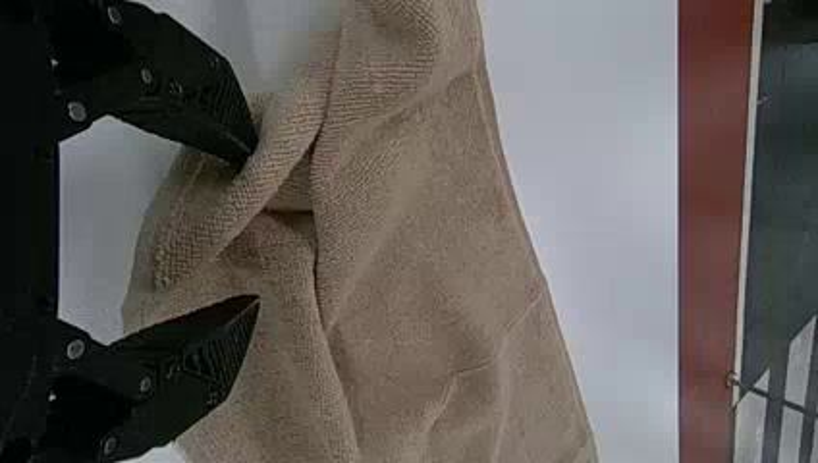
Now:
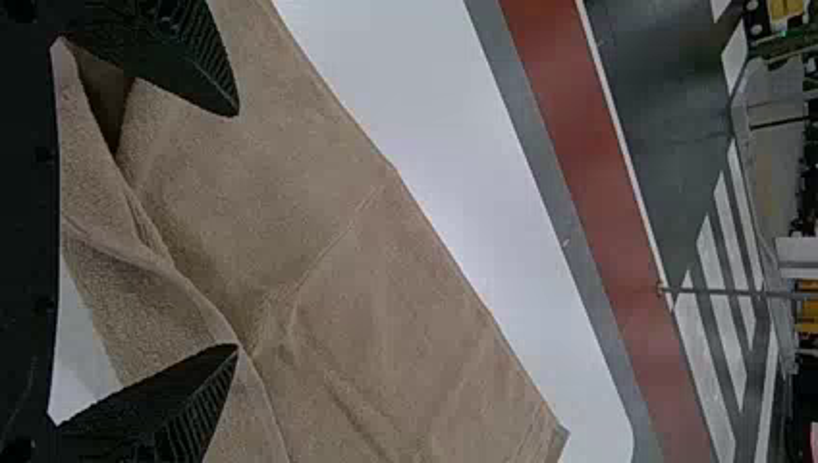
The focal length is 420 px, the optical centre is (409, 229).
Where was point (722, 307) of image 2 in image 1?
[793, 423]
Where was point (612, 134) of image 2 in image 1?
[739, 203]
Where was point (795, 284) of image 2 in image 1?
out of view
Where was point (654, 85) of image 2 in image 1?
[811, 161]
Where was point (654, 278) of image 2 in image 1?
[728, 367]
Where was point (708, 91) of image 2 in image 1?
out of view
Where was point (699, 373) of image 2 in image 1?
out of view
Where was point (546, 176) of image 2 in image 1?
hidden
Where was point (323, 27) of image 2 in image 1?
[534, 118]
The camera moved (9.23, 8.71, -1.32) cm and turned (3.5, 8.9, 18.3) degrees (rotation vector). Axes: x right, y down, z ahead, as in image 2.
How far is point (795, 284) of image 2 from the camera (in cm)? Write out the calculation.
Match in image 1: out of view, so can't triangulate
Depth: about 637.3 cm
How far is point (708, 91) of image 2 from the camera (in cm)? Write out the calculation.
Match in image 1: out of view, so can't triangulate
Depth: about 462.3 cm
